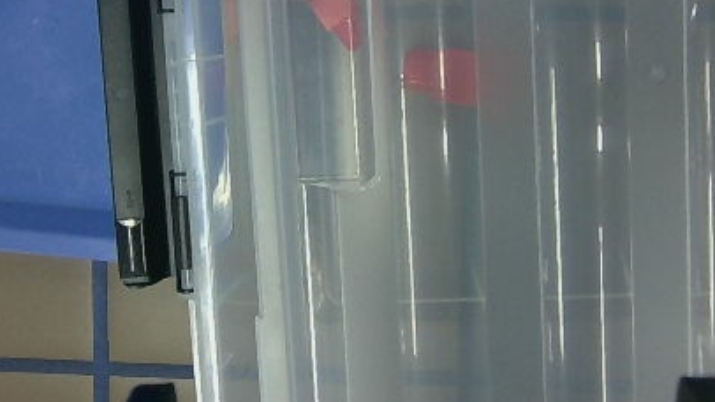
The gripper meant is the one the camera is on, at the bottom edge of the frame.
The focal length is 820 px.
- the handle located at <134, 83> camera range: 354 mm
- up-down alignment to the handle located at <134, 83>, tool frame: Up: 44 mm
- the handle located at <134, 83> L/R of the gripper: Left
